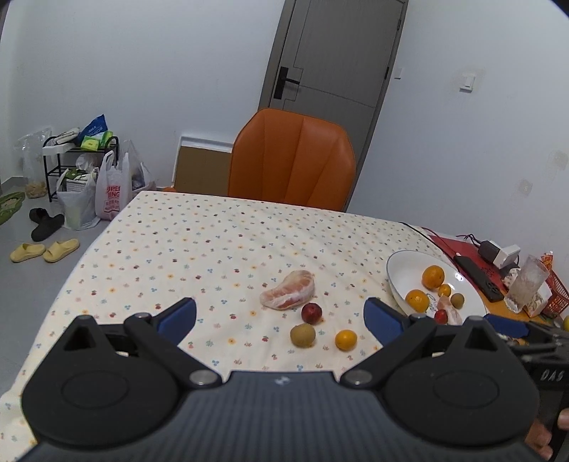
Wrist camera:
**Question:** Range to the bench @ (178,242) (meters)? A rough figure will do.
**Answer:** 0.4 m

**Question:** What distance is pixel (333,113) from the camera at (meters)? A rough figure will do.
**Answer:** 1.8 m

**Question:** Range to pixel (115,247) (meters)? A rough figure will do.
**Answer:** 0.3 m

**Question:** Could you check if pixel (376,66) is closer to the camera than 2.2 m? Answer yes or no.
**Answer:** Yes

**Question:** Depth estimate for pixel (474,290), please. I need it in meters. A rough figure will do.
**Answer:** 0.4 m

**Question:** In this picture, how far from the camera is pixel (217,95) (meters)? A rough figure will do.
**Answer:** 1.6 m

**Question:** So is pixel (186,186) further from the camera than 3 m, would you say? Answer yes or no.
**Answer:** No

